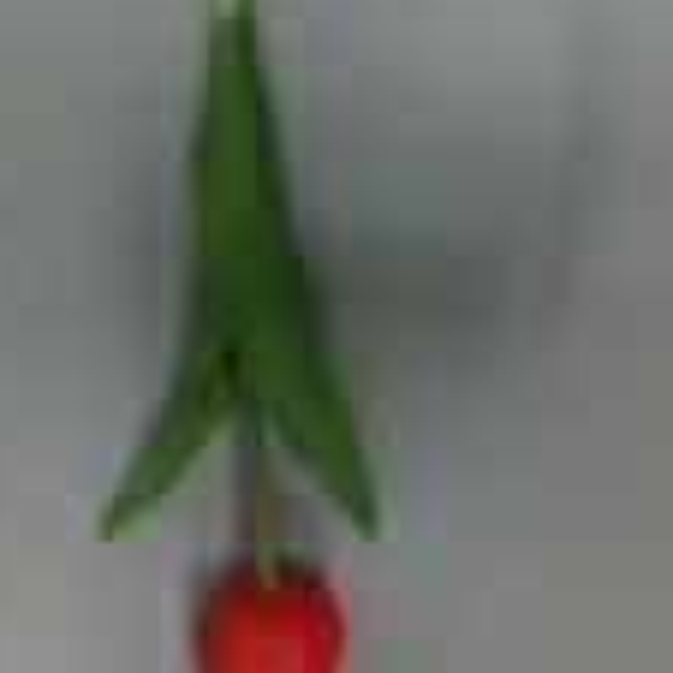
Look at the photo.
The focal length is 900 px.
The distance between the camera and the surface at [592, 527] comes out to 21.9 cm.
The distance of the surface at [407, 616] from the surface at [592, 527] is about 5.1 cm.
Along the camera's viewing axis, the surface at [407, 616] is 22.6 cm out.
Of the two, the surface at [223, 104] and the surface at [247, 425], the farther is the surface at [247, 425].
